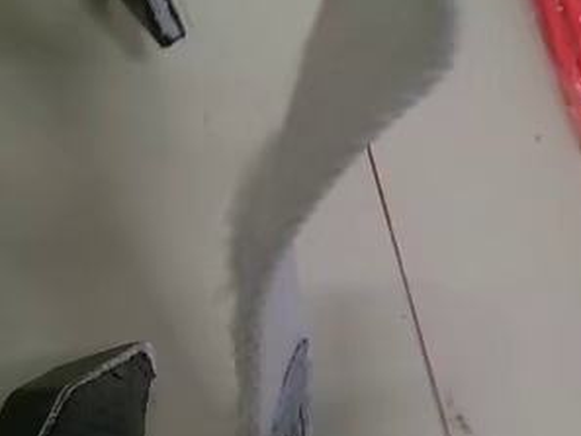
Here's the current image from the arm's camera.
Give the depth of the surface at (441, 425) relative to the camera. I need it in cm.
It's roughly 18.6 cm from the lens.

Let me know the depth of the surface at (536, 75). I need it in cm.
Roughly 40.2 cm.

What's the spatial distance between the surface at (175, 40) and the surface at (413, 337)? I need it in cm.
Estimated: 9.4 cm.

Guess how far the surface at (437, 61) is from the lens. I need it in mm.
About 72 mm from the camera.

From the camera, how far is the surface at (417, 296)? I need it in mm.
Around 199 mm.

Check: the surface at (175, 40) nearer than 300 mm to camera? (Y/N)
Y

